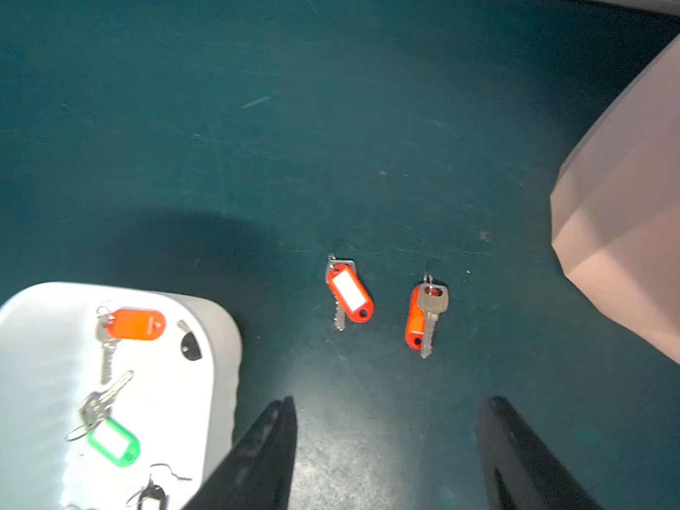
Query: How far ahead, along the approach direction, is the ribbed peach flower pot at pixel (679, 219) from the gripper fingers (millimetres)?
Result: Roughly 51 millimetres.
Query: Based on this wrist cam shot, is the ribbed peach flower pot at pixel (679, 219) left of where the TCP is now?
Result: No.
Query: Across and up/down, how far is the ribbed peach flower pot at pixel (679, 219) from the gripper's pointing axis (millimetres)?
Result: 104 millimetres right, then 40 millimetres up.
